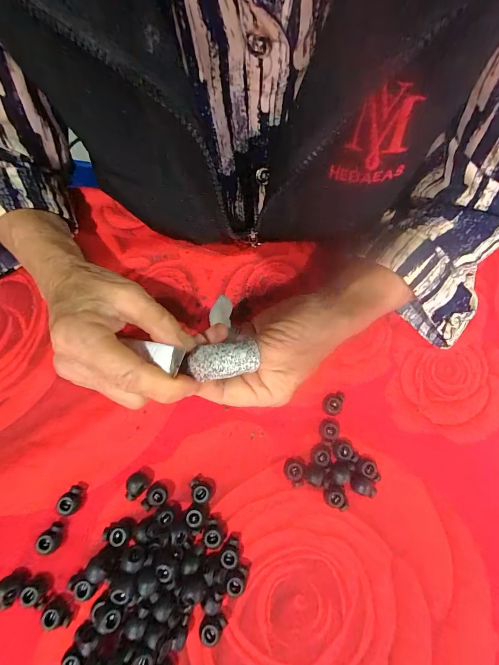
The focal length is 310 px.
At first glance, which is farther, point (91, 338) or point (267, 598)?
point (267, 598)

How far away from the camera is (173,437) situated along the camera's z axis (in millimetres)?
245

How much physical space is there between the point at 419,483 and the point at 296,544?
0.107 m

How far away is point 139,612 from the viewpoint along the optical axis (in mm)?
196

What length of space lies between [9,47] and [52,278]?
13.6cm

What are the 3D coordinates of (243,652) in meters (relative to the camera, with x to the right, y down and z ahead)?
(-0.005, 0.217, 0.207)

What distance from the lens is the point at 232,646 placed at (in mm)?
208

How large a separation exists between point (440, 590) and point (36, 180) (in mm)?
433

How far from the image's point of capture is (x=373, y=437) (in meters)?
0.256

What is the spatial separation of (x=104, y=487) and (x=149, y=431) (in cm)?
5.1

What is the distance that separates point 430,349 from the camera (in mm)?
274

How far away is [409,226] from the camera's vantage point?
0.827 feet

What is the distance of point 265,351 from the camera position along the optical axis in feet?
0.677

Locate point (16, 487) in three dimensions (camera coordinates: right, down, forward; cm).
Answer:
(-17.5, 11.7, 22.9)

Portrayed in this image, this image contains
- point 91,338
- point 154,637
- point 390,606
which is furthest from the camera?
point 390,606

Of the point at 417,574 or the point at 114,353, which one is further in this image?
the point at 417,574

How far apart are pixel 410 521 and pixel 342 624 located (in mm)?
86

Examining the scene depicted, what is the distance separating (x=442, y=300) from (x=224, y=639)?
0.956ft

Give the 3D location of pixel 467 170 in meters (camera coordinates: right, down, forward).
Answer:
(0.162, -0.120, 0.237)

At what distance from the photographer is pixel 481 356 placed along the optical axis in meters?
0.274

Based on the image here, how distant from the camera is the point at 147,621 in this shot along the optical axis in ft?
0.637

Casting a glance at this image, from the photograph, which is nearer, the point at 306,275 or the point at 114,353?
the point at 114,353

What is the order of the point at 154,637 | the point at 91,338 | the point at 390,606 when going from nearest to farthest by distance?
the point at 91,338, the point at 154,637, the point at 390,606
